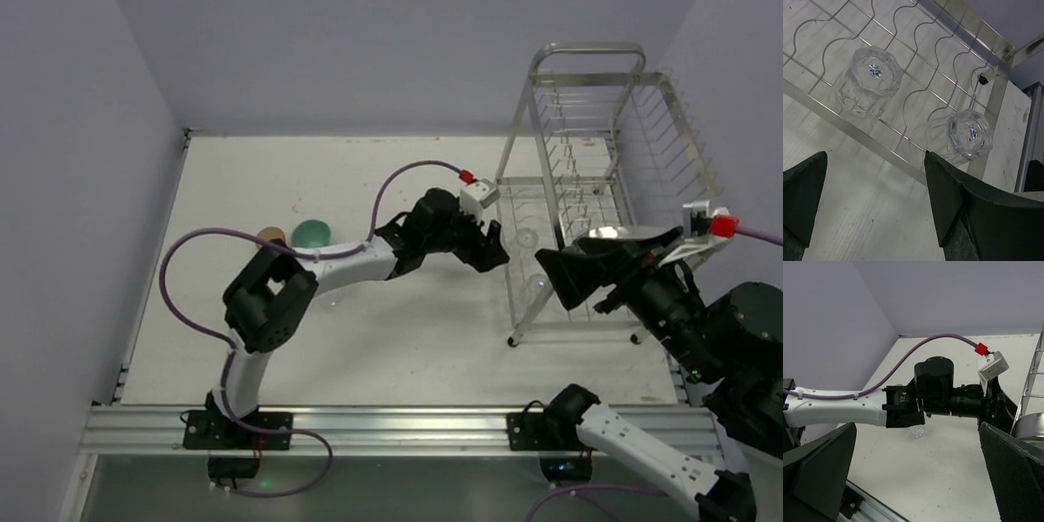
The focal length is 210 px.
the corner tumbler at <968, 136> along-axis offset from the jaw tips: 5.0 cm
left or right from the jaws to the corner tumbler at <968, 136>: Right
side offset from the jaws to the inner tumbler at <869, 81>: Left: 0.5 cm
